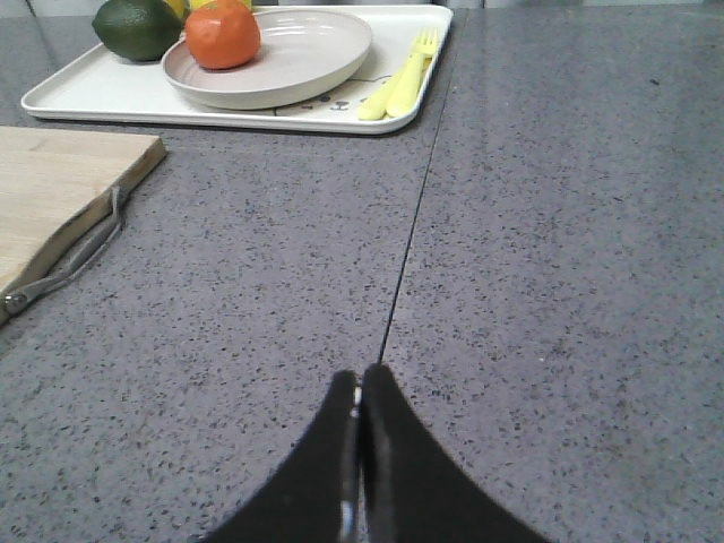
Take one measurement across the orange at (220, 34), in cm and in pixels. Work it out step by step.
Actual size ≈ 6.9 cm
Opposite edges: (187, 46), (256, 23)
Size in the image = √((256 − 187)² + (46 − 23)²) = 73 px
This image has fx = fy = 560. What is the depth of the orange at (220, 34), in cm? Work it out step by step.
Depth = focal length × actual size ÷ size in the image = 560 × 6.9 ÷ 73 = 52.9 cm
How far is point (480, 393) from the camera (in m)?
0.260
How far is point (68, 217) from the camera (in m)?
0.367
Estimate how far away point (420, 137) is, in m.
0.439
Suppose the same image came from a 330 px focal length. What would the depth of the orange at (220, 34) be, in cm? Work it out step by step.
Depth = focal length × actual size ÷ size in the image = 330 × 6.9 ÷ 73 = 31.2 cm
